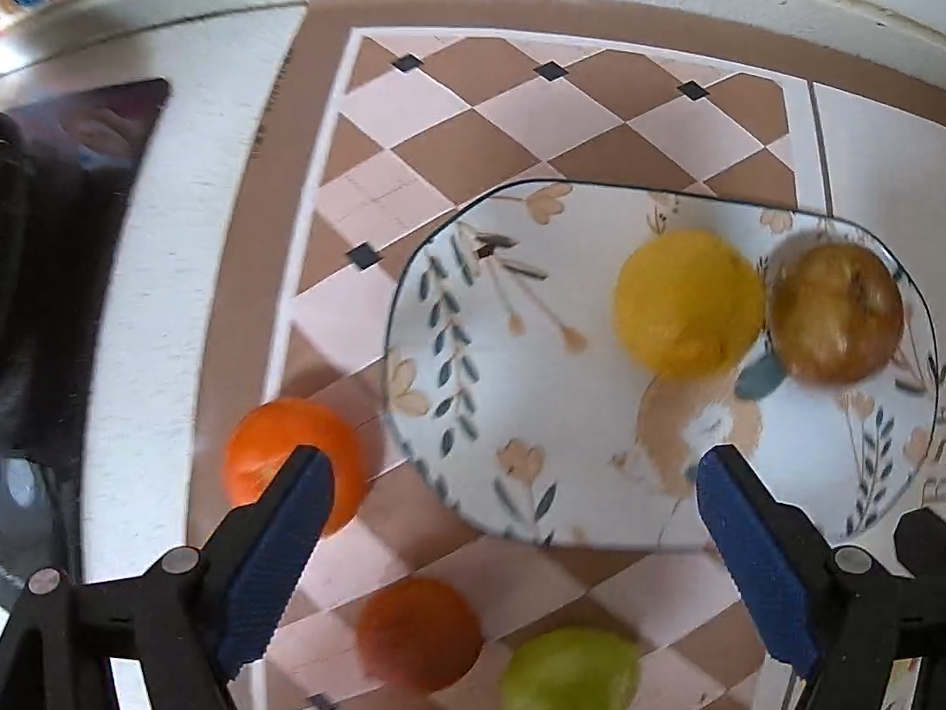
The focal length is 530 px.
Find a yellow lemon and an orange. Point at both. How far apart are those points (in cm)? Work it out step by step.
Yellow lemon: at (689, 300), depth: about 18.8 cm
Orange: at (275, 429), depth: about 19.6 cm
Difference in the image plane: about 16.9 cm
Depth difference = 19.6 - 18.8 = 0.8 cm
Distance = sqrt(difference in the image plane^2 + depth difference^2) = sqrt(16.9^2 + 0.8^2) = 16.9 cm
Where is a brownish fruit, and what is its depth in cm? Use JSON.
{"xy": [838, 304], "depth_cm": 18.7}
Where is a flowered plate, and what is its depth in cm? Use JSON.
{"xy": [520, 409], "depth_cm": 23.3}
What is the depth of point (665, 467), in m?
0.23
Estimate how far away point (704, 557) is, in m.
0.23
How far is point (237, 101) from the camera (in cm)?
28.1
